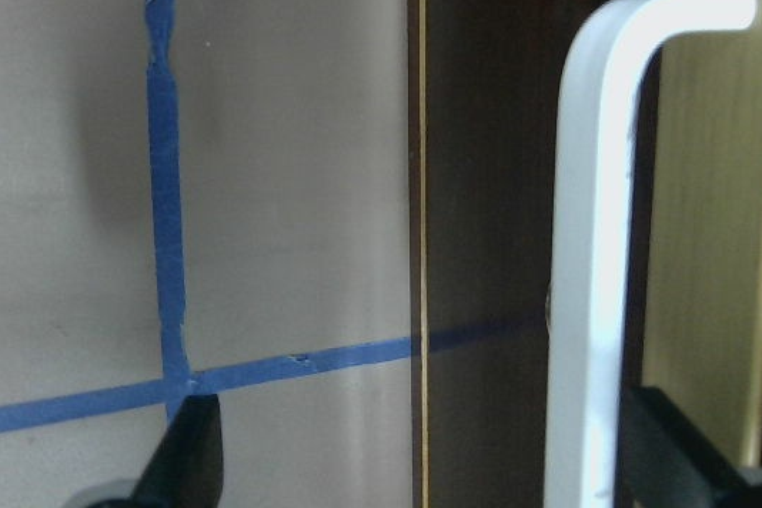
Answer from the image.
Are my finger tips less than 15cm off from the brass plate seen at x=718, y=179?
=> Yes.
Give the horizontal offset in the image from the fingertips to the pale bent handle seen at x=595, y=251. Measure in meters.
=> 0.030m to the right.
